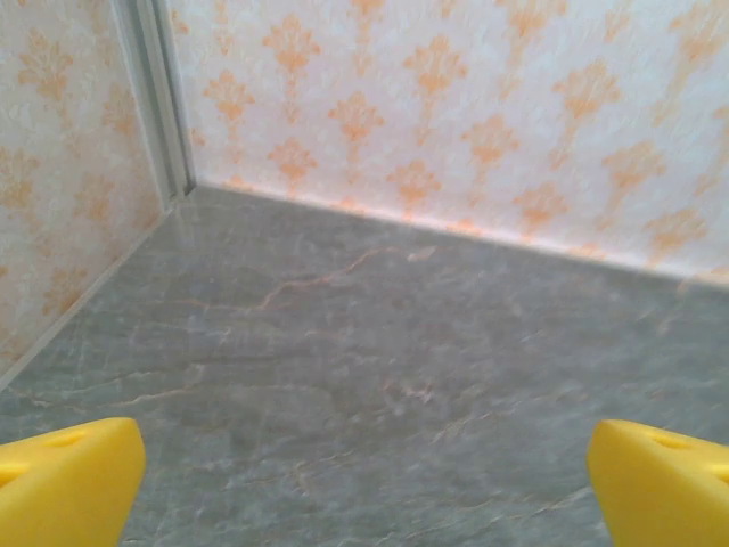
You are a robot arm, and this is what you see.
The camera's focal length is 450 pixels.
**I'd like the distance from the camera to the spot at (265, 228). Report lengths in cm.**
About 48.0 centimeters from the camera.

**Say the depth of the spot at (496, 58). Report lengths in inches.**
Roughly 16.1 inches from the viewpoint.

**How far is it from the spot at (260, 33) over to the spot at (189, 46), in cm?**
I'd say 8.1 centimeters.

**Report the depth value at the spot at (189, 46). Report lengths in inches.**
Looks like 18.1 inches.

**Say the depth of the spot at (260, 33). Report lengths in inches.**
The depth is 17.3 inches.

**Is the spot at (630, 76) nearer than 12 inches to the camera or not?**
no

